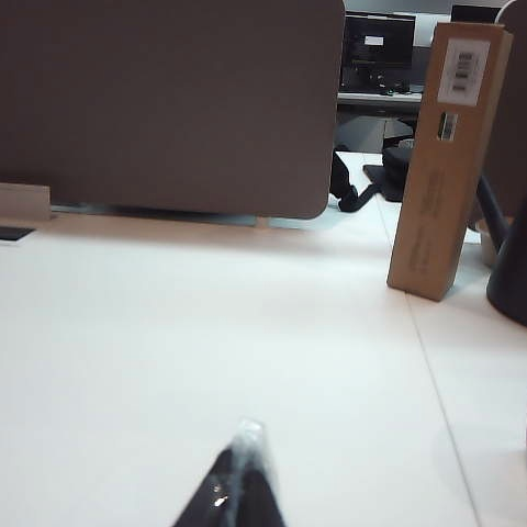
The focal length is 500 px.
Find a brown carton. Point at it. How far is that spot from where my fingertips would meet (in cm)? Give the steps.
Where the fingertips would meet: at (239, 456), depth ≈ 9.6 cm
Brown carton: at (445, 165), depth ≈ 52.9 cm
Ahead = object depth - fingertip depth = 52.9 - 9.6 = 43.3 cm
Right of the fingertips ≈ 17.7 cm
Down from the fingertips ≈ -13.9 cm
Total distance = √(ahead² + right² + down²) = √(43.3² + 17.7² + (-13.9)²) = 48.8 cm
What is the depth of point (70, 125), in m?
0.73
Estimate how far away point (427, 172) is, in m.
0.54
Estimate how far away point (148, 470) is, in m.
0.32
